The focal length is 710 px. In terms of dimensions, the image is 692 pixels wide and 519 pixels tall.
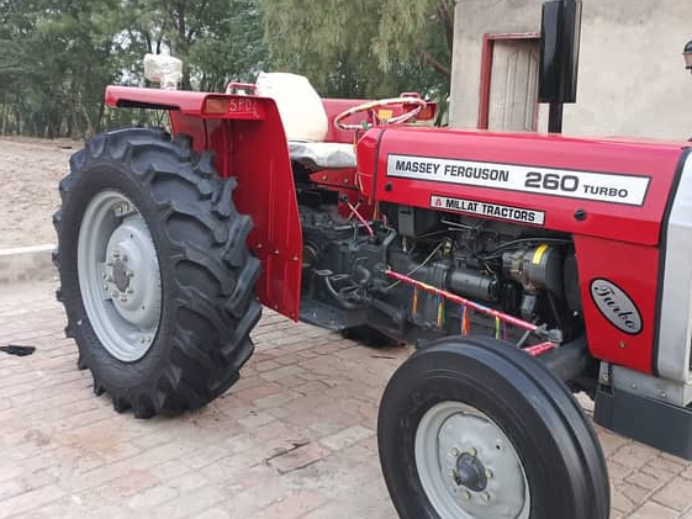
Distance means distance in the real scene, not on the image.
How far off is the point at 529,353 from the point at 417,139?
38.6 inches

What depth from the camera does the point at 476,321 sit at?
274cm

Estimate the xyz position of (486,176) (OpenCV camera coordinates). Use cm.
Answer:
(50, -29, 248)

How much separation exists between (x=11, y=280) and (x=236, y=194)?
276cm

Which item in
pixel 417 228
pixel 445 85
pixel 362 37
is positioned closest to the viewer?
pixel 417 228

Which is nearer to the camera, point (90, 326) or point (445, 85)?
point (90, 326)

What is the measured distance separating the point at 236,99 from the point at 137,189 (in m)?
0.57

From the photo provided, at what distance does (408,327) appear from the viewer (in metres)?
3.04

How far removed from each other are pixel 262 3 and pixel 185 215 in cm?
1064

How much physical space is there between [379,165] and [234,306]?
2.69 feet

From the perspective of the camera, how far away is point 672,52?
5513 mm

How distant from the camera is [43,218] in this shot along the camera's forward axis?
776cm

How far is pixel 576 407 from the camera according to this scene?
6.45 ft

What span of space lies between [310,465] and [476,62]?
5135 mm

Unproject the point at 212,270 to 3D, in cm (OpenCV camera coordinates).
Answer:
(-53, 4, 289)

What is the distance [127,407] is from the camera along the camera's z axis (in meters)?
3.30

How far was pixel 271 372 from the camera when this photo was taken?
383cm

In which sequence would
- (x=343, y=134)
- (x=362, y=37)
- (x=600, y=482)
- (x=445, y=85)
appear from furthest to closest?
(x=445, y=85), (x=362, y=37), (x=343, y=134), (x=600, y=482)

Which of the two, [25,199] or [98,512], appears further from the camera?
[25,199]

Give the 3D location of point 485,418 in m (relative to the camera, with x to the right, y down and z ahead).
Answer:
(0.42, 0.48, 2.14)

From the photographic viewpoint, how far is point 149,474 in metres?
2.82

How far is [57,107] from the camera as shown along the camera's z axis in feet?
72.4

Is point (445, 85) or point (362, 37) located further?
point (445, 85)
